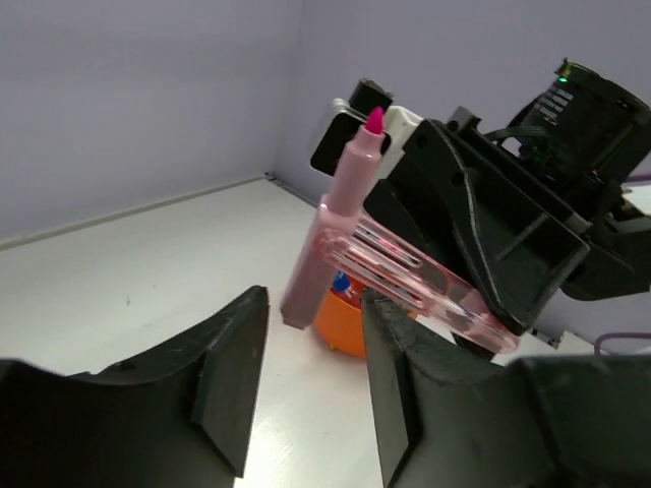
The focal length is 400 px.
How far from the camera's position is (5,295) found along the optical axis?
0.486 m

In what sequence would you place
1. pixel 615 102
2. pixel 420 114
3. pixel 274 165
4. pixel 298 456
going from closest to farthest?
1. pixel 615 102
2. pixel 298 456
3. pixel 420 114
4. pixel 274 165

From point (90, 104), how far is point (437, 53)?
1.877 ft

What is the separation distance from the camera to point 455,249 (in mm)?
181

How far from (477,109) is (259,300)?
0.674 m

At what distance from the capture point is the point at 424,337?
0.094 m

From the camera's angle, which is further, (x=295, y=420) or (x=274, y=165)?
(x=274, y=165)

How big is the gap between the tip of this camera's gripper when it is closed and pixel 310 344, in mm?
409

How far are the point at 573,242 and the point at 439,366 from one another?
142 millimetres

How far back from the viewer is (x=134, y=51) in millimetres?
605

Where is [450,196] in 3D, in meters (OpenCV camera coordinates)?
(0.057, -0.025, 0.185)

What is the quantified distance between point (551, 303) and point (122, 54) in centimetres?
82.0

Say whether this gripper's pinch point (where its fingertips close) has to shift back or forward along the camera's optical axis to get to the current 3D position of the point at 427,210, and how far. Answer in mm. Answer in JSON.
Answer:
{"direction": "forward", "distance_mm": 61}

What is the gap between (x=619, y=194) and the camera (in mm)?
241

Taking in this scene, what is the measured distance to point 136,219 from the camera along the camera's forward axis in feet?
2.246

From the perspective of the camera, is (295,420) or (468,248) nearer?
(468,248)

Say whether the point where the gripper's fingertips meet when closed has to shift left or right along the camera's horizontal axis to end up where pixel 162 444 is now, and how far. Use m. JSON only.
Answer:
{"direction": "left", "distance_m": 0.019}

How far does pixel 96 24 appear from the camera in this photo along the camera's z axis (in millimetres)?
548

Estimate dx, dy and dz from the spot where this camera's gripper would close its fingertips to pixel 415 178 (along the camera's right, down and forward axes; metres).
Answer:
(0.054, -0.055, 0.068)

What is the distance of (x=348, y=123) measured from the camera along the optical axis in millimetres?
238

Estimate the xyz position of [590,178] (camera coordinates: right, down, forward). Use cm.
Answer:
(15.6, -4.2, 23.4)

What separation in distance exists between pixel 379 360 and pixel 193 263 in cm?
58.0

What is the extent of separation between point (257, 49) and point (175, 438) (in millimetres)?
848

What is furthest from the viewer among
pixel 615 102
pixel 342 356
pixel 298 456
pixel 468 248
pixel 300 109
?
pixel 300 109

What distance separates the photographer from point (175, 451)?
64 mm

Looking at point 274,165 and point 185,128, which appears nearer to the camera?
point 185,128

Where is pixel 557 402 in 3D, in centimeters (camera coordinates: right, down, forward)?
(1.9, 1.2, 3.2)
